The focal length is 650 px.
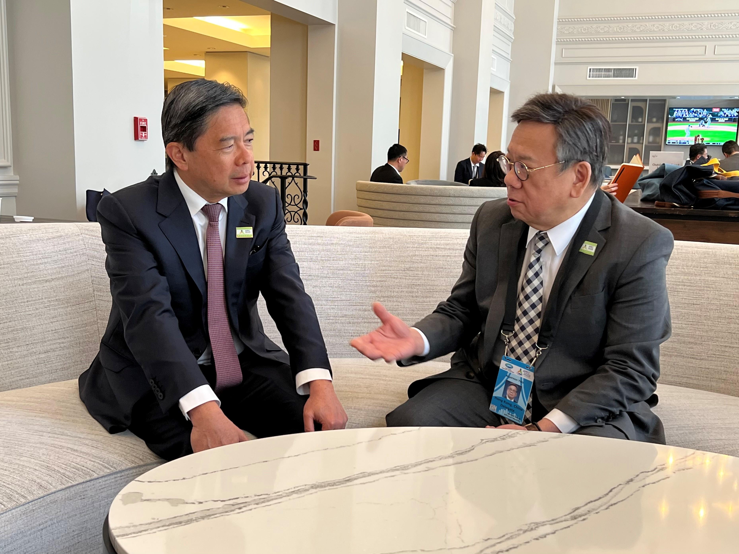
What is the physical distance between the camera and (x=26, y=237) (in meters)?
2.07

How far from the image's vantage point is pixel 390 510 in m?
1.02

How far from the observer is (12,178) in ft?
15.0

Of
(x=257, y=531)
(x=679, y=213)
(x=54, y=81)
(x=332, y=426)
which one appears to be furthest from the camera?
(x=54, y=81)

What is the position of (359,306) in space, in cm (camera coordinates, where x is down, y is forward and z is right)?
(11, 248, -4)

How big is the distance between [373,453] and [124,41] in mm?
4506

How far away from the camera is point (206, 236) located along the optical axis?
71.9 inches

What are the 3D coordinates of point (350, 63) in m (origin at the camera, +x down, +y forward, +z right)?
(-2.76, 8.39, -0.24)

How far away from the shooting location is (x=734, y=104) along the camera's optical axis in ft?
50.1

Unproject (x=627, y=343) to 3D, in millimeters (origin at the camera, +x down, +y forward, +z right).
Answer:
(168, 1640, 651)

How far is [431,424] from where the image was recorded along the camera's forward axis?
175 cm

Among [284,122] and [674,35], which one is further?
[674,35]

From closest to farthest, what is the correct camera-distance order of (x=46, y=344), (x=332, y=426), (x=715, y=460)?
(x=715, y=460) → (x=332, y=426) → (x=46, y=344)

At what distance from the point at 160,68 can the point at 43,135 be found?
112 cm

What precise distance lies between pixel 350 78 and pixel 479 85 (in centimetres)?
489

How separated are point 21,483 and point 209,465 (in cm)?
56

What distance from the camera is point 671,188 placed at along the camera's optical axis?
360cm

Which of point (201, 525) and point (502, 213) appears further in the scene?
point (502, 213)

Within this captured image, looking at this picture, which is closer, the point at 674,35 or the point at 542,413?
the point at 542,413

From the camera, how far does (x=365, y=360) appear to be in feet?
8.09

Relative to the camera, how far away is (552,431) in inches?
63.7

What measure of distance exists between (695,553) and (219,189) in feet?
4.45

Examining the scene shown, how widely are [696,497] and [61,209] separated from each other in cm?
452
